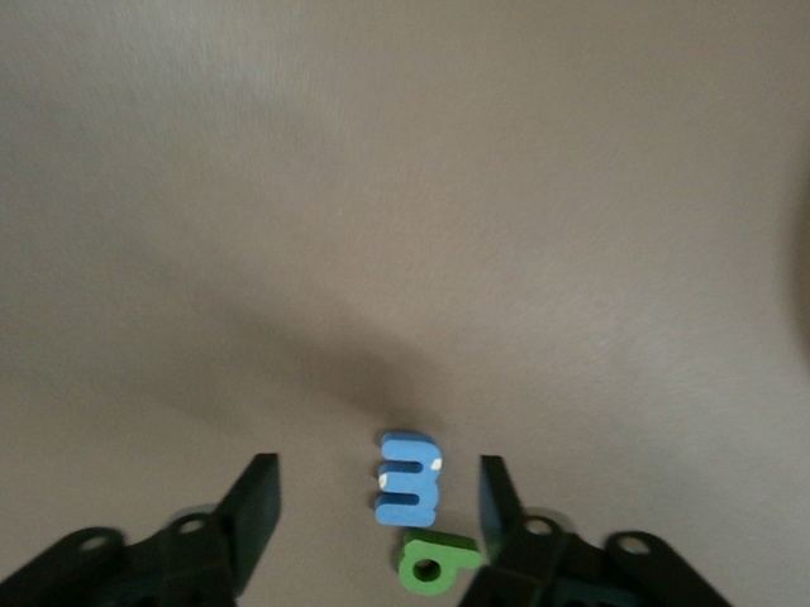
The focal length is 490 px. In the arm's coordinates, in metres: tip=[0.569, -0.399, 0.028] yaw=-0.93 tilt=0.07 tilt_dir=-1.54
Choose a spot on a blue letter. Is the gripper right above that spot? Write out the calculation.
Blue letter: pixel (408, 478)
Spot straight below the gripper: (378, 453)
Offset right in the picture ≈ 0.012 m
Offset up in the picture ≈ -0.008 m
Picture right, in the arm's axes = (cos(yaw), sin(yaw)) = (cos(-0.93), sin(-0.93)) = (0.598, -0.802)
Picture up, in the arm's axes = (-sin(yaw), cos(yaw)) = (0.802, 0.598)
Move = offset right × picture right + offset up × picture up = 0.012 × (0.598, -0.802) + (-0.008) × (0.802, 0.598) = (0.001, -0.014) m
Target = tip + move = (0.569, -0.399) + (0.001, -0.014) = (0.570, -0.413) m
Length of the move = √(0.001² + (-0.014)²) = 0.014 m
Lined up (within 0.02 m)? 0.014 < 0.02, so yes
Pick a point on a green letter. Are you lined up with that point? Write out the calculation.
Green letter: pixel (437, 559)
Spot straight below the gripper: (378, 453)
Offset right in the picture ≈ 0.023 m
Offset up in the picture ≈ -0.043 m
Picture right, in the arm's axes = (cos(yaw), sin(yaw)) = (cos(-0.93), sin(-0.93)) = (0.598, -0.802)
Picture up, in the arm's axes = (-sin(yaw), cos(yaw)) = (0.802, 0.598)
Move = offset right × picture right + offset up × picture up = 0.023 × (0.598, -0.802) + (-0.043) × (0.802, 0.598) = (-0.021, -0.044) m
Target = tip + move = (0.569, -0.399) + (-0.021, -0.044) = (0.548, -0.443) m
Length of the move = √((-0.021)² + (-0.044)²) = 0.049 m
Lined up (within 0.02 m)? 0.049 ≥ 0.02, so no
